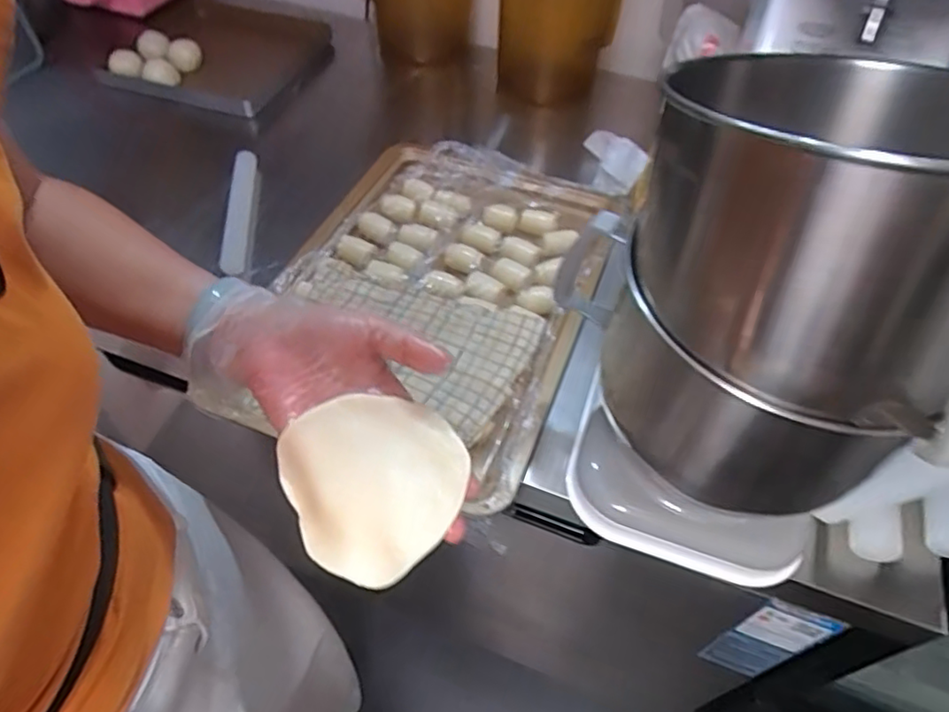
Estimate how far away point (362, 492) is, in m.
0.328
